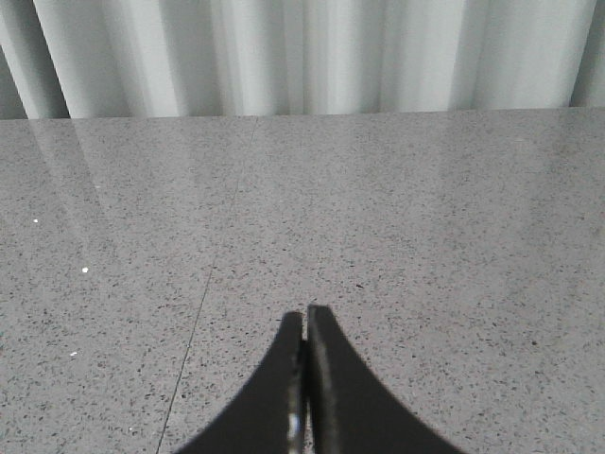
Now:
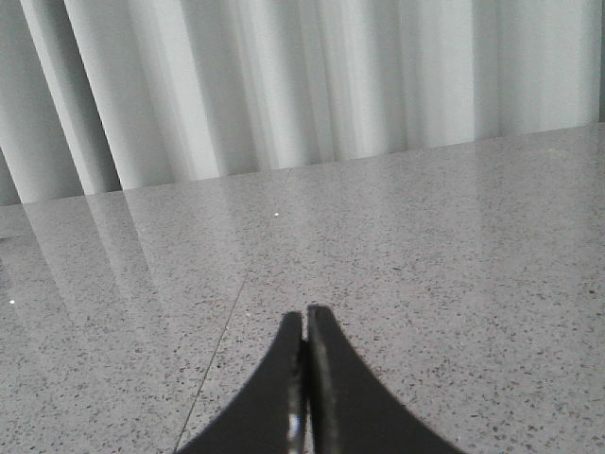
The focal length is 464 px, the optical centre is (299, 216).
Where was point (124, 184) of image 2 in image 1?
[72, 112]
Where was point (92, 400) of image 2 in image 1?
[57, 426]
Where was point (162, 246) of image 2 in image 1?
[119, 216]
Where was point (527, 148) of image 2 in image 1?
[496, 132]
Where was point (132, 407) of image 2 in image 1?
[99, 439]
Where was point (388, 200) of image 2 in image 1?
[356, 185]
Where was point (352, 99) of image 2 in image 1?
[329, 51]
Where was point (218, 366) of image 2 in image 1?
[183, 396]
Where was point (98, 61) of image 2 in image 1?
out of view
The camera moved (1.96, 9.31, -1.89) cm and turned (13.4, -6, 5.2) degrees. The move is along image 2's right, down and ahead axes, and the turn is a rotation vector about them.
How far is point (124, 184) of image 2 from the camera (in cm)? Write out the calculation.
In image 1: (72, 112)
Lens distortion: small
With the camera's turn undone = (72, 112) rotated by (-13.4, 6, -5.2) degrees = (130, 242)
Disparity in y = 242 - 184 = 58 px
Pixels from centre = 242 - 216 = 26 px
Depth = (focal length * move down - pixels from centre * move ahead) / disparity = (464 * 9.31 - 26 * (-1.89)) / 58 = (4319.84 - (-49.14)) / 58 = 4368.98 / 58 = 75.3 cm
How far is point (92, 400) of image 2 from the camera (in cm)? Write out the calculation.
In image 1: (57, 426)
Lens distortion: small
With the camera's turn undone = (57, 426) rotated by (-13.4, 6, -5.2) degrees = (111, 582)
Disparity in y = 582 - 400 = 182 px
Pixels from centre = 582 - 216 = 366 px
Depth = (focal length * move down - pixels from centre * move ahead) / disparity = (464 * 9.31 - 366 * (-1.89)) / 182 = (4319.84 - (-691.74)) / 182 = 5011.58 / 182 = 27.5 cm
